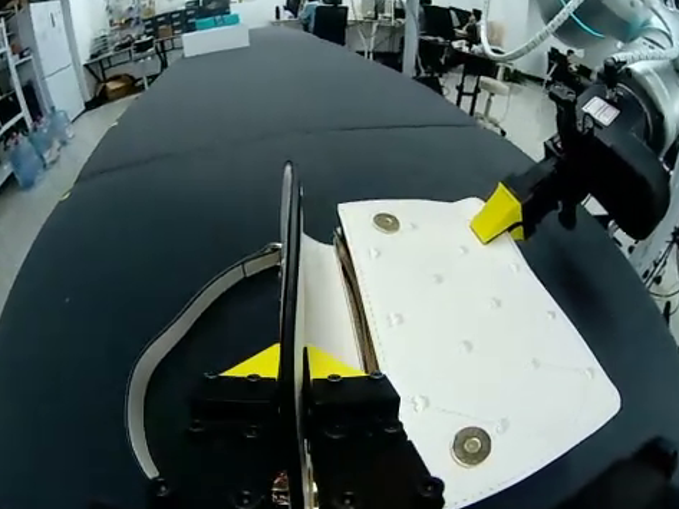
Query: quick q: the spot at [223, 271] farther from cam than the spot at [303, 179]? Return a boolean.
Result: false
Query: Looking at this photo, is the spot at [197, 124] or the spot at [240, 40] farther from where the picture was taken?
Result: the spot at [240, 40]
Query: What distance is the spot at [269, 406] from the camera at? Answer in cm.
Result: Looks like 7.5 cm.
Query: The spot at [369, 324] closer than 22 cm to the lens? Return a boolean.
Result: true
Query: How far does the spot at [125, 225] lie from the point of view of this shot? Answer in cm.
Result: 25.0 cm from the camera.
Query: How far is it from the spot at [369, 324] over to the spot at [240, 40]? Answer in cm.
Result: 143.7 cm
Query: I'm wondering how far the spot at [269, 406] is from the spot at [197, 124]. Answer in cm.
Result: Estimated: 48.2 cm.
